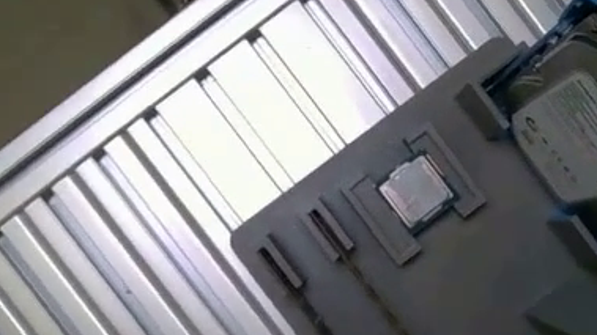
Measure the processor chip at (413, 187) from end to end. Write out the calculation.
True span ≈ 3.5 cm
Endpoints: (398, 166), (435, 216)
Apparent span = √((435 − 398)² + (216 − 166)²) = 62 px
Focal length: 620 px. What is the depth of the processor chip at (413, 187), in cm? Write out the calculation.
Distance from the camera = focal length × true span / apparent span = 620 × 3.5 / 62 = 35.0 cm
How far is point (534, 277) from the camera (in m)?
0.37
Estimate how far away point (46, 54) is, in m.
1.10
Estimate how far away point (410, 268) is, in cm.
36.9
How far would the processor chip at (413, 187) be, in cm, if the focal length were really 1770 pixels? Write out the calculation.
Distance from the camera = focal length × true span / apparent span = 1770 × 3.5 / 62 = 99.9 cm
